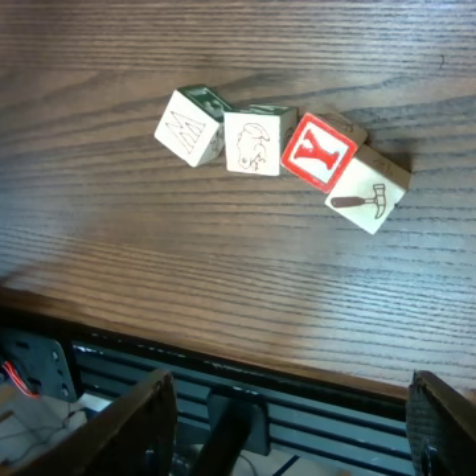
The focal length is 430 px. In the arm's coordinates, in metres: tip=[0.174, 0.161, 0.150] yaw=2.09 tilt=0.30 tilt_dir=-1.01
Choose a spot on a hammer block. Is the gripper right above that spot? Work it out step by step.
Hammer block: at (374, 183)
Going straight down, the gripper lands at: (372, 198)
Offset right in the image ≈ 0.001 m
Offset up in the image ≈ 0.008 m
Image right, in the arm's axes = (cos(yaw), sin(yaw)) = (cos(2.09), sin(2.09)) = (-0.496, 0.868)
Image up, in the arm's axes = (-sin(yaw), cos(yaw)) = (-0.868, -0.496)
Move = offset right × image right + offset up × image up = 0.001 × (-0.496, 0.868) + 0.008 × (-0.868, -0.496) = (-0.007, -0.003) m
Goal = tip + move = (0.174, 0.161) + (-0.007, -0.003) = (0.167, 0.158) m
Length of the move = √((-0.007)² + (-0.003)²) = 0.008 m
Lined up (within 0.02 m)? 0.008 < 0.02, so yes
